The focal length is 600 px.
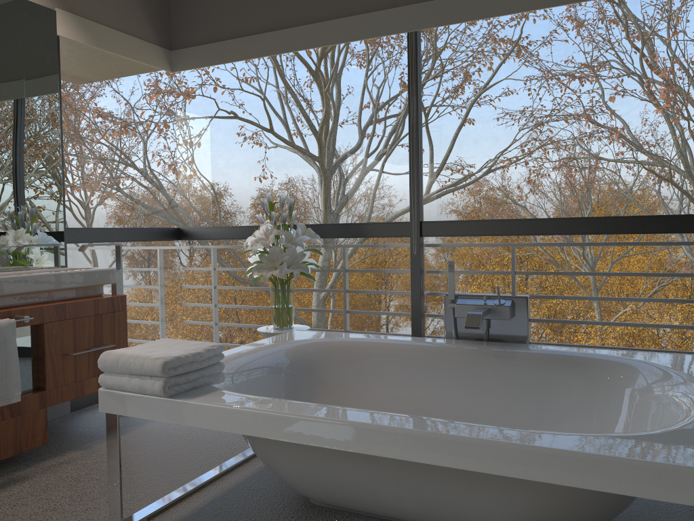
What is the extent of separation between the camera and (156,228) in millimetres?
4151

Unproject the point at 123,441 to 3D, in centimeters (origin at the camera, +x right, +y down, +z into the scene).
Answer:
(-112, 94, 301)

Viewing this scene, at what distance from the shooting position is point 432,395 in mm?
2676

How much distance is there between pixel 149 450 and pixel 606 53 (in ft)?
14.6

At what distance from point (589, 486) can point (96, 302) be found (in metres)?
2.53

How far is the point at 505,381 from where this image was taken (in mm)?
2567

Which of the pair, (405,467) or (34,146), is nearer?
(405,467)

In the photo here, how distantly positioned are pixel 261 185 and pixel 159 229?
2.18 meters

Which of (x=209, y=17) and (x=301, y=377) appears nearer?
(x=301, y=377)

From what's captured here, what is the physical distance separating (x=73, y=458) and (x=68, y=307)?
708 millimetres

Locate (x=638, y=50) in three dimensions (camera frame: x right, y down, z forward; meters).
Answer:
(7.15, -5.00, 14.74)

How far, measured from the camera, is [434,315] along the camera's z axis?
6.80 meters

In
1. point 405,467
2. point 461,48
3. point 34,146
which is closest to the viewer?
point 405,467

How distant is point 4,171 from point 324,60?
13705 mm

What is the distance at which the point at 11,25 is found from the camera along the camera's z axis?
10.3 feet

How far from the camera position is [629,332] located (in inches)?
1285

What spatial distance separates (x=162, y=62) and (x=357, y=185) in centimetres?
1324

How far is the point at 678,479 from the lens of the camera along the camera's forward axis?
131 centimetres

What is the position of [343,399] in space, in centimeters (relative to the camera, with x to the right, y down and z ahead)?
(-2, 68, 280)

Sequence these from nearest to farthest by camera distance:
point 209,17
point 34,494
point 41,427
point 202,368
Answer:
point 202,368
point 34,494
point 41,427
point 209,17

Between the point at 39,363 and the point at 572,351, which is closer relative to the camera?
the point at 572,351

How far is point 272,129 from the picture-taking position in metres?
15.1

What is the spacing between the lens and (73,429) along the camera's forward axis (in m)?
3.21
